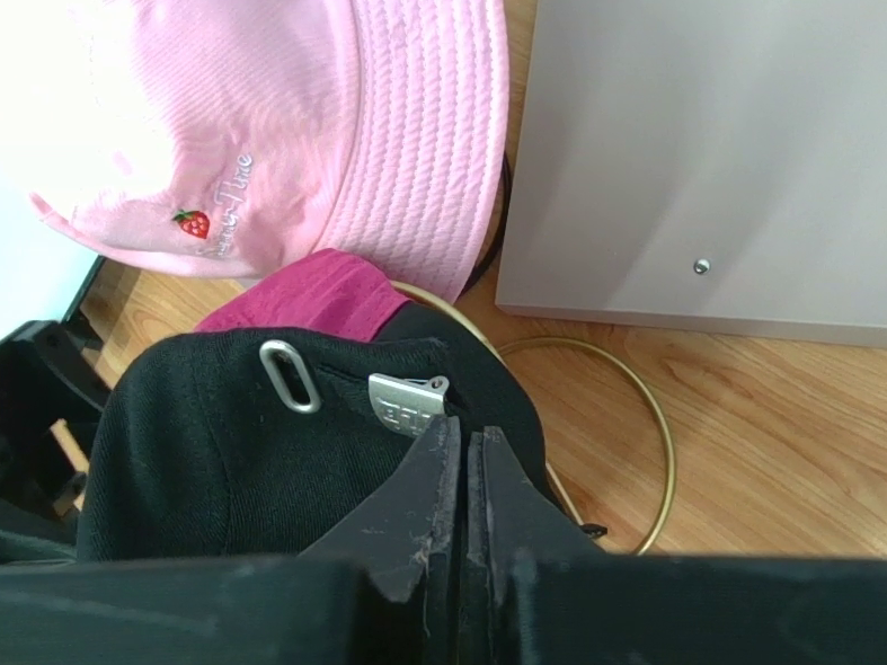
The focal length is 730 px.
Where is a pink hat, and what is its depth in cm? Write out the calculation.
Position in the image: (258, 114)
Edge pixels: (6, 123), (505, 123)
Span in pixels = 505 − 6 = 499 px
Real span ≈ 18.3 cm
Distance from the camera = focal length × real span ÷ span in pixels = 730 × 18.3 ÷ 499 = 26.8 cm
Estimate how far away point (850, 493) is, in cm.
34.5
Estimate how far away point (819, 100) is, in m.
0.35
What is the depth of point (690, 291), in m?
0.36
